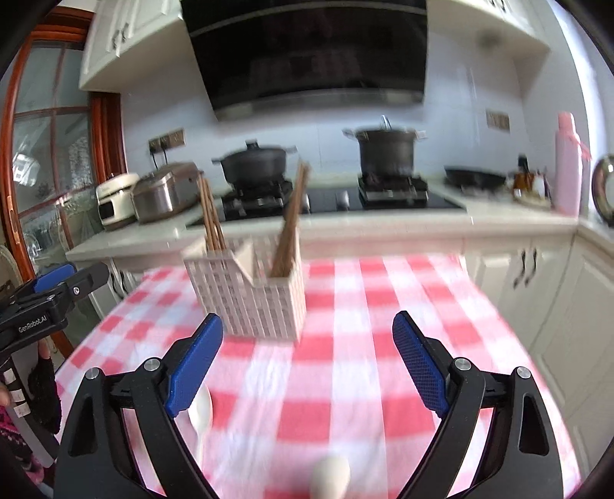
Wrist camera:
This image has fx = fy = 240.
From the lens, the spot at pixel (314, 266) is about 537 millimetres away.
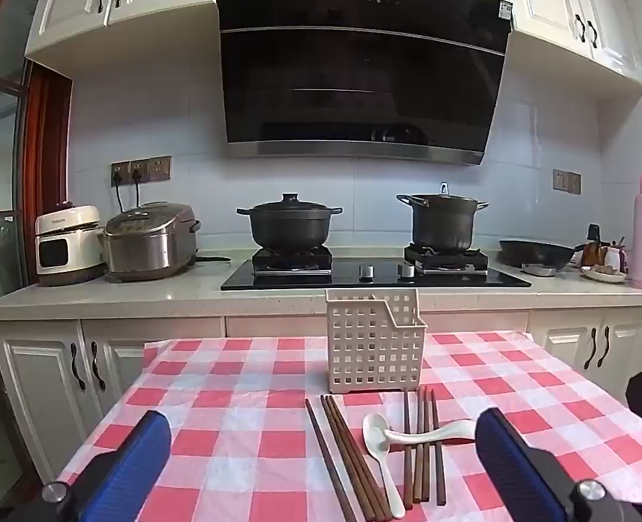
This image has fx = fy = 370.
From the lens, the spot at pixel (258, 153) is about 1208 millimetres away.
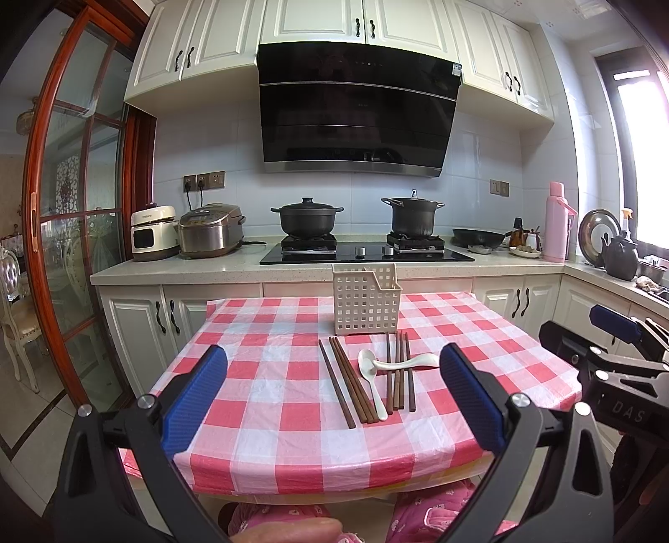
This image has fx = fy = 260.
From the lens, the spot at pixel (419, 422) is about 300 millimetres away.
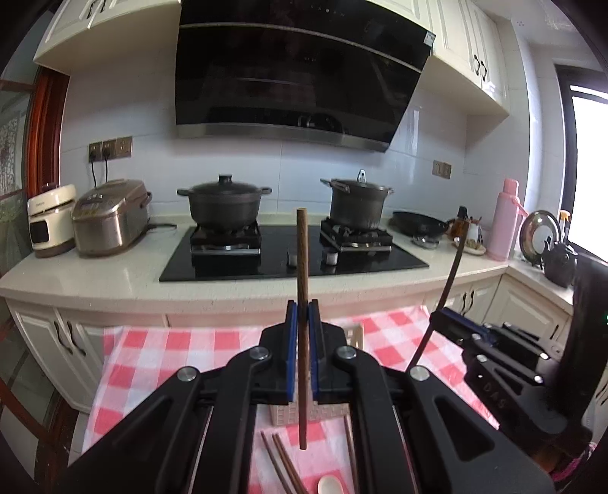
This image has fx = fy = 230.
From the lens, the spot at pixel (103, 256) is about 545 millimetres away.
